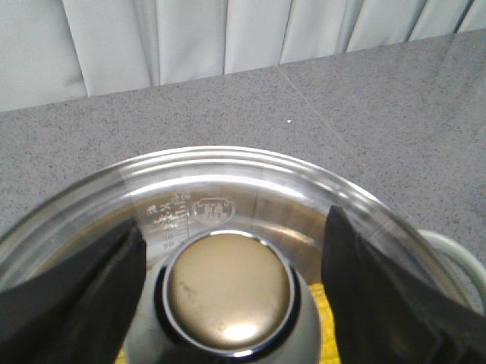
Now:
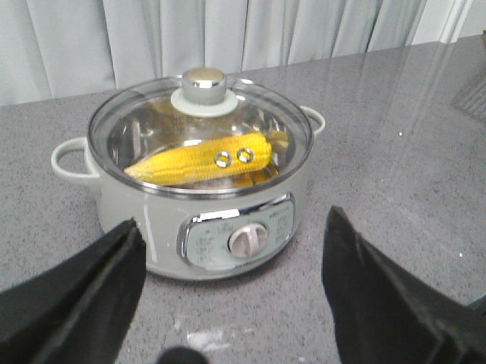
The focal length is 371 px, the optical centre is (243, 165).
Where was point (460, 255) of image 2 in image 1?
out of view
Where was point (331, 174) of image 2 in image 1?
hidden
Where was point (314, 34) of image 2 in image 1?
[392, 8]
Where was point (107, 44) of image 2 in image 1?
[66, 30]
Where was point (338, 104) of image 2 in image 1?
[432, 133]
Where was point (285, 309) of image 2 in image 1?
out of view
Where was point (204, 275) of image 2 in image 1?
out of view
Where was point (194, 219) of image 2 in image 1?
out of view
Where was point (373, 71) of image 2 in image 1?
[474, 68]
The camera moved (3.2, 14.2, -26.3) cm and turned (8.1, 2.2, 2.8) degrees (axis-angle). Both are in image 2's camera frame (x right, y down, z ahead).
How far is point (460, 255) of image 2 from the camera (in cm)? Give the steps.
In image 1: out of view, so can't triangulate
Depth ≈ 46.0 cm
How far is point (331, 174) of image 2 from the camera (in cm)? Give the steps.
In image 1: hidden, so can't triangulate
Depth ≈ 57.1 cm
